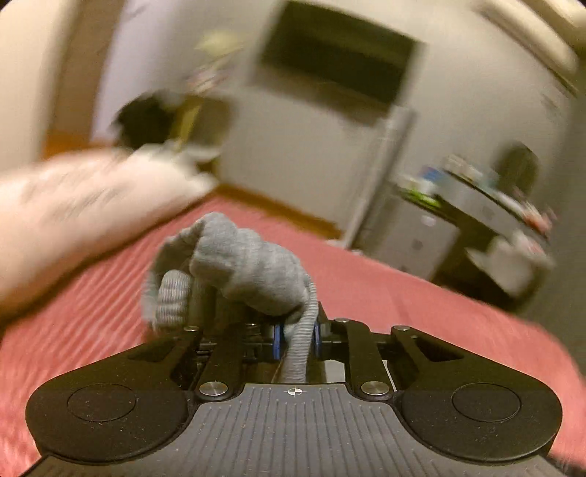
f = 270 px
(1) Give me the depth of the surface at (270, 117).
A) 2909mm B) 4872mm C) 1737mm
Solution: C)
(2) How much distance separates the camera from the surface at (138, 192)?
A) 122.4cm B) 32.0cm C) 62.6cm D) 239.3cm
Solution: B)
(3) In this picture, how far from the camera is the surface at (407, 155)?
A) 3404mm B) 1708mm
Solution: B)
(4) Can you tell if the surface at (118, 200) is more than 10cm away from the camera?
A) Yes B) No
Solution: A)
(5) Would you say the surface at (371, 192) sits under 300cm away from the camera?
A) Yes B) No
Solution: A)
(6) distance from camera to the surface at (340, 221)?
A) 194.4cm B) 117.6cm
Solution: A)
